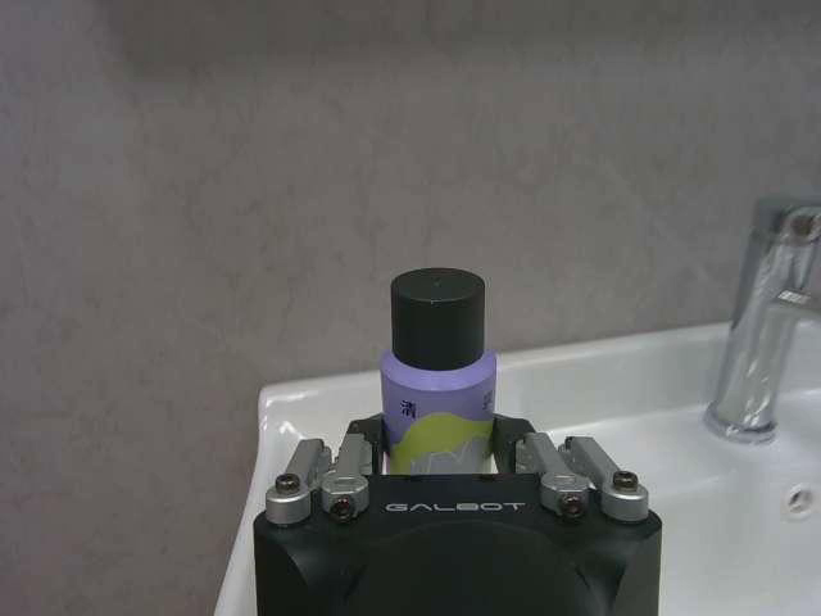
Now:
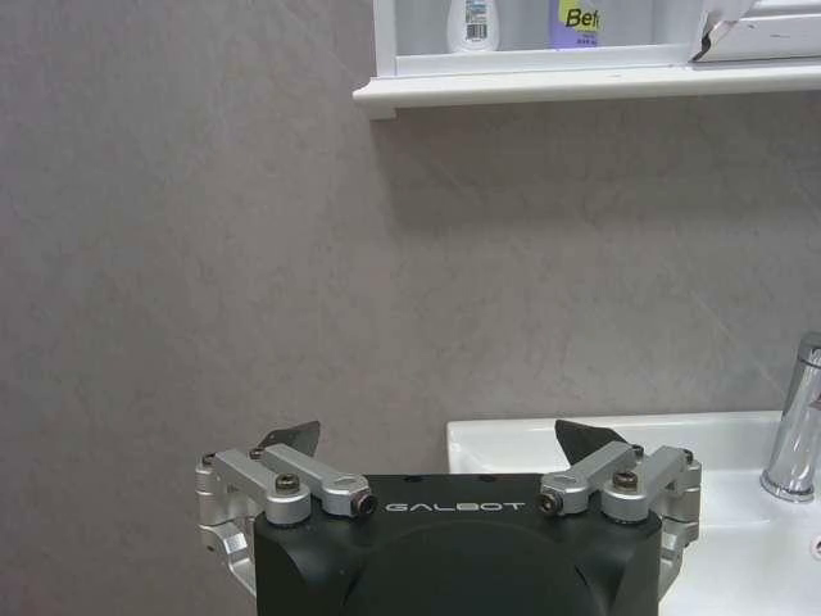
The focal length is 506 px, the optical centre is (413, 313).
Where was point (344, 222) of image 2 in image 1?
[26, 62]
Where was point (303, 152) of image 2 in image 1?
out of view
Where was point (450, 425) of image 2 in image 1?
[266, 392]
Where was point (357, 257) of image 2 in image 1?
[64, 126]
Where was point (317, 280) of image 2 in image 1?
[1, 171]
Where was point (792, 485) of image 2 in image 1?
[747, 421]
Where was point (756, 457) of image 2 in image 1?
[697, 388]
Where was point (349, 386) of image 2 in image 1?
[98, 348]
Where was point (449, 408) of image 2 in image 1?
[262, 366]
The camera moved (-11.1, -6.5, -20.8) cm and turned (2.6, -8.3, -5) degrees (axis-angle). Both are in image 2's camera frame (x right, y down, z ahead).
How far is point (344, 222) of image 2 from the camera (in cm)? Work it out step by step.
In image 1: (26, 62)
Lens distortion: small
With the camera's turn undone = (26, 62) rotated by (-2.6, 8.3, 5) degrees = (157, 84)
Shift in x = 157 - 344 = -187 px
Pixels from centre = 157 - 413 = -256 px
Depth = (focal length * move right - pixels from centre * move ahead) / shift = (506 * (-11.1) - (-256) * (-20.8)) / (-187) = (-5616.6 - 5324.8) / (-187) = -10941.4 / (-187) = 58.5 cm
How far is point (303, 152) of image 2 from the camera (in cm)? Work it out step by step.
In image 1: out of view, so can't triangulate
Depth by eye: about 56.1 cm
